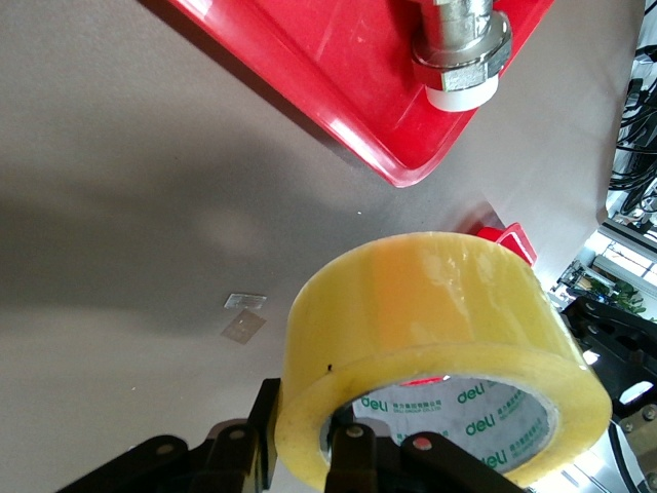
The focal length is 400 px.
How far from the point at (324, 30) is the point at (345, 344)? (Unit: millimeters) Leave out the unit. 141
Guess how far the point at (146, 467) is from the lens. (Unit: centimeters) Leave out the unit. 10.1
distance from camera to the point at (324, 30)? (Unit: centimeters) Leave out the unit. 17.6
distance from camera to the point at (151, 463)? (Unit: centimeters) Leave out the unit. 10.3
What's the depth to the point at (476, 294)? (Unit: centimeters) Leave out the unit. 11.0
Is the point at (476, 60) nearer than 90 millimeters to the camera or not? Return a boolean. False
